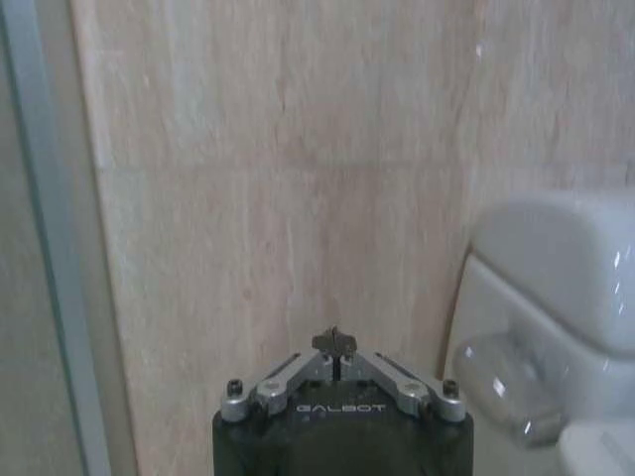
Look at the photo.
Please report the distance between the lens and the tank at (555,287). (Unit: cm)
Approx. 22.4 centimetres.
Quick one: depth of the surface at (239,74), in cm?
Approx. 30.4 centimetres.
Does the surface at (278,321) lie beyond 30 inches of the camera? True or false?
False.
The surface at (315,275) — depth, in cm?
Approx. 34.7 centimetres.
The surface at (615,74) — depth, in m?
Approx. 0.345 metres.
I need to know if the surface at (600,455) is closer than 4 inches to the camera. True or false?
False.
